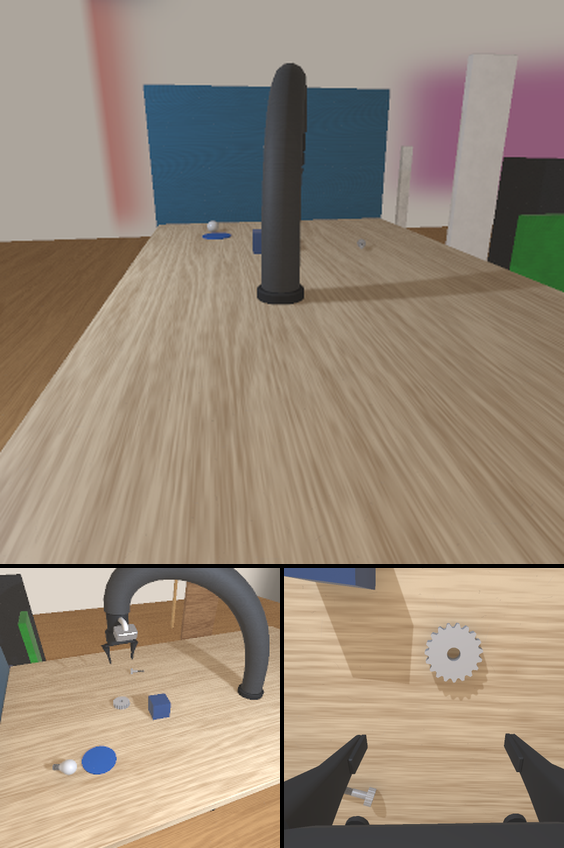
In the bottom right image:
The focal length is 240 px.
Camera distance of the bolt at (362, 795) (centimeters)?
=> 32.4
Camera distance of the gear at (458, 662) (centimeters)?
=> 24.5
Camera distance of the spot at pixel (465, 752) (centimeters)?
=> 30.5
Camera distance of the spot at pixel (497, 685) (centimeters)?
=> 26.8
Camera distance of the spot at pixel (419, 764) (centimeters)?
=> 31.8
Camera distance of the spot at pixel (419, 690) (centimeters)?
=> 27.8
